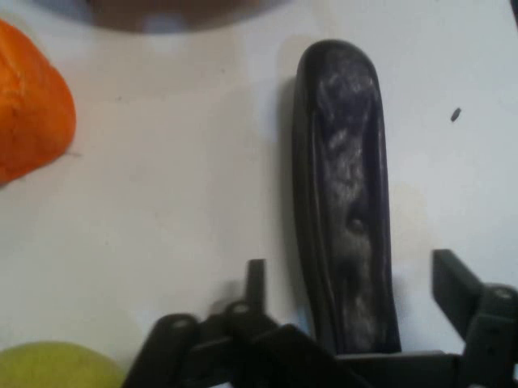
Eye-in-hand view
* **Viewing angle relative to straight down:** 14°
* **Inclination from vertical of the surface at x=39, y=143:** 8°
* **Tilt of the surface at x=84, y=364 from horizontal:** 76°
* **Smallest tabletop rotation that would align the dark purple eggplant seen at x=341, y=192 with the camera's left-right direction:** 89°
